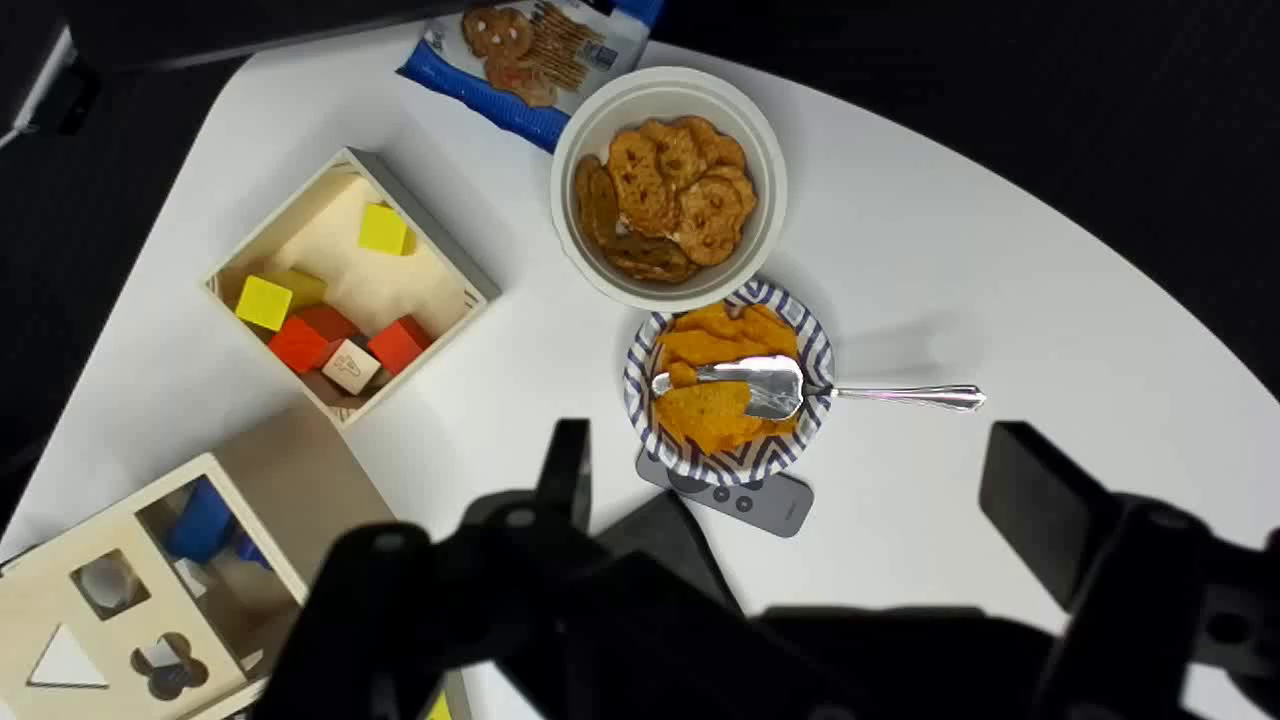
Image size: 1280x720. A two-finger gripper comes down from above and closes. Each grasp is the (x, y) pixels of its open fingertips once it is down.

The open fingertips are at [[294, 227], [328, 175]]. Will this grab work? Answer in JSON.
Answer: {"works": false, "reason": "too_narrow"}

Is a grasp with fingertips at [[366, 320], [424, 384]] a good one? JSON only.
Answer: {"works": true}

